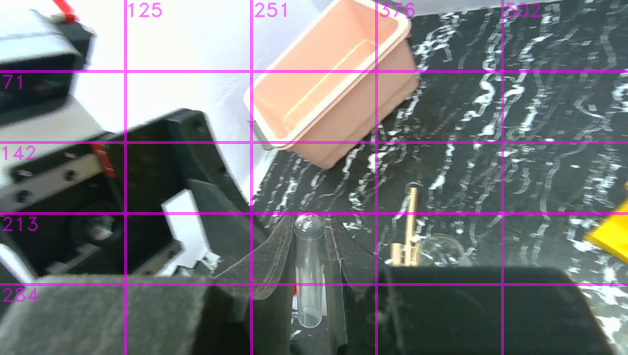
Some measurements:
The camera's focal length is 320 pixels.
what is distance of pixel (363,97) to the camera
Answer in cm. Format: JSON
{"result_cm": 53.8}
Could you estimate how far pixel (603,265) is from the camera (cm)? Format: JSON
{"result_cm": 35.1}
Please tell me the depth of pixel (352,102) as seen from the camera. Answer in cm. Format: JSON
{"result_cm": 53.3}
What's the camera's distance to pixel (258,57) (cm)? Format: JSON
{"result_cm": 76.5}
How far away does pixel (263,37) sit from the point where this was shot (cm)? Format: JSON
{"result_cm": 75.9}
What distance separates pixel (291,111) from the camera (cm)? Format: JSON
{"result_cm": 70.9}
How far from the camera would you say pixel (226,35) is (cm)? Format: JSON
{"result_cm": 69.5}
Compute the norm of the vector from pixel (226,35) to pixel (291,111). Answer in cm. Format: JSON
{"result_cm": 21.6}
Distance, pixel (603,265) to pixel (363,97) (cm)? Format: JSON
{"result_cm": 38.1}
